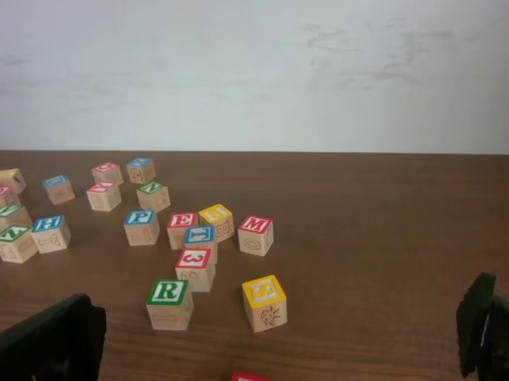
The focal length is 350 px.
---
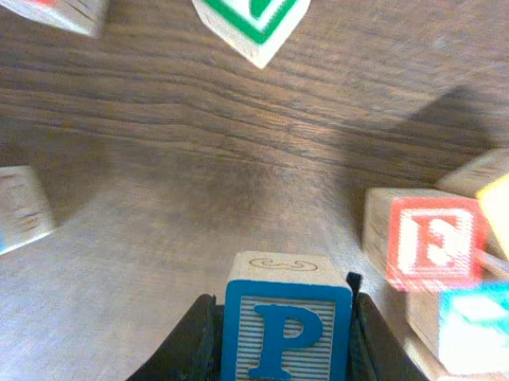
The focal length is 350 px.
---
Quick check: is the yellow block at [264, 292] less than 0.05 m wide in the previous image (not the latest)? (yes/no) Yes
